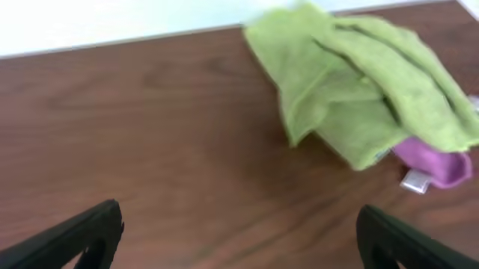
What translation, in centimetres, carries the fingertip point onto the small white tag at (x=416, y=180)? Express it along the camera axes: x right, y down, z forward.
Answer: (19.6, 1.7, 16.8)
